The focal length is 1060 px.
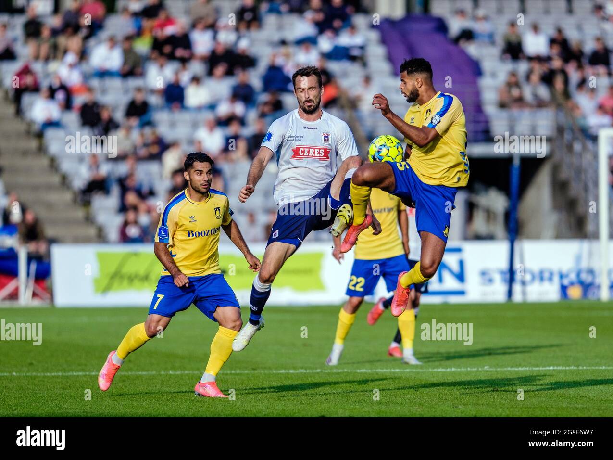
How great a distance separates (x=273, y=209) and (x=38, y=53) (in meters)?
8.16

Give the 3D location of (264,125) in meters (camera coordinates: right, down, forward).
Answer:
(-1.02, -2.53, 25.59)

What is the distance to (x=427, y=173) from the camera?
9.62 metres

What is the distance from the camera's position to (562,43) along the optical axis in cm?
3034

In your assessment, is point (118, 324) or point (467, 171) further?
point (118, 324)

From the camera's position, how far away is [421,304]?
71.0ft

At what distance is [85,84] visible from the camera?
27.8 meters

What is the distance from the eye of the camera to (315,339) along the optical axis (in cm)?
1546

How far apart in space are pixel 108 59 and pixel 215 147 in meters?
4.64

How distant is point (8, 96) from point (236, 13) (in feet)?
22.7

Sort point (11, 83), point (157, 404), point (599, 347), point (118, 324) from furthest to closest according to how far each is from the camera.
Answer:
point (11, 83) → point (118, 324) → point (599, 347) → point (157, 404)

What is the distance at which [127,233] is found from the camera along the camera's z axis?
77.9ft

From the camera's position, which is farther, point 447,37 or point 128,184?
point 447,37

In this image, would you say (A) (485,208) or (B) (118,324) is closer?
(B) (118,324)

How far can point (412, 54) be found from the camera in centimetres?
2949

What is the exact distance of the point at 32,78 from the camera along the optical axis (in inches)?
1099

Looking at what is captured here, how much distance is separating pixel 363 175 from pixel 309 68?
115cm

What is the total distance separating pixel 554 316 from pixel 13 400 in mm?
12025

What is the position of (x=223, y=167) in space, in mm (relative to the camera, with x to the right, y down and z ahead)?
(-1973, -1485, 25200)

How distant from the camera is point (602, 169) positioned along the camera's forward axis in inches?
863

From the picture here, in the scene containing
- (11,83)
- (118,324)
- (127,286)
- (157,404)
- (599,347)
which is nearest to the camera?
(157,404)

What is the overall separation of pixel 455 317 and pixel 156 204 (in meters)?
9.01

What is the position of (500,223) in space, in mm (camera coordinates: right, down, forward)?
(5473, -197, 29853)
